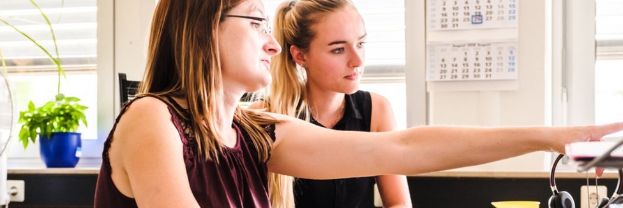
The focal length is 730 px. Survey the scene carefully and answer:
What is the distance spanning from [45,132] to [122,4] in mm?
652

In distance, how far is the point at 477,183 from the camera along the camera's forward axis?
8.75 ft

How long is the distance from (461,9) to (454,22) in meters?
0.05

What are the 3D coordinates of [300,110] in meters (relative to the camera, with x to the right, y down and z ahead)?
(-0.03, 0.02, 1.91)

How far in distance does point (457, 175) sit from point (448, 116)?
26 centimetres

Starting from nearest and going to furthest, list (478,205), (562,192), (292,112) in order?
(562,192)
(292,112)
(478,205)

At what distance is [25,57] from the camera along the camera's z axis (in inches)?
137

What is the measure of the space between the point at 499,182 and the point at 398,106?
1.94ft

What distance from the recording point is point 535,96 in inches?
107

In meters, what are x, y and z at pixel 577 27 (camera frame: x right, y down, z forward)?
(1.04, -0.30, 2.83)

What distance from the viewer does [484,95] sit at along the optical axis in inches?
109

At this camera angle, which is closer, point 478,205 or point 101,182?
point 101,182

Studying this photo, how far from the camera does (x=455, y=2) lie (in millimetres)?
2782

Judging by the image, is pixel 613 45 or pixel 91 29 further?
pixel 91 29

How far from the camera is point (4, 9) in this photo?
11.3 feet

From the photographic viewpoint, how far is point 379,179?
2.00 meters

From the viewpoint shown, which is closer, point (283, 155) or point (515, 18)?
point (283, 155)

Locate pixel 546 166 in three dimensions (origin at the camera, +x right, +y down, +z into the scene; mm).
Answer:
(890, 235, 2740)

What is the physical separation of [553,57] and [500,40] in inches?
10.3

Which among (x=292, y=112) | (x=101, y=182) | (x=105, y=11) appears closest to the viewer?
(x=101, y=182)

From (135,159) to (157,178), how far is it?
0.05 metres

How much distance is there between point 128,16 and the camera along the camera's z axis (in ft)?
10.7

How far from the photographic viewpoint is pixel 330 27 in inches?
75.0
